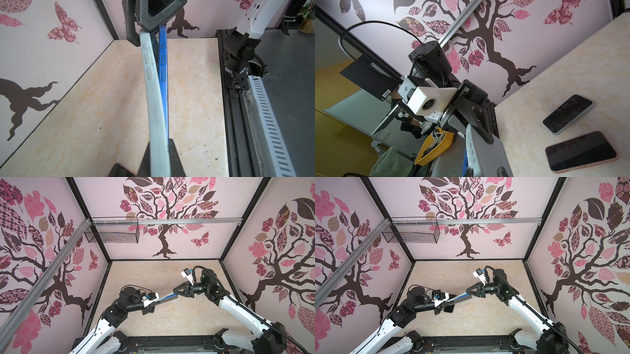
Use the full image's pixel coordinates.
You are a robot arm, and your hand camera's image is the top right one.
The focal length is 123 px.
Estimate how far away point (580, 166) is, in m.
0.301
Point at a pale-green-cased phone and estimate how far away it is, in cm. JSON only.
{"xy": [568, 114], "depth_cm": 40.2}
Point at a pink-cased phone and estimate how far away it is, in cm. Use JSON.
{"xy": [580, 151], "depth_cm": 31.7}
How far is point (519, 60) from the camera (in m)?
0.685
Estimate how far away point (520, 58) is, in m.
0.679
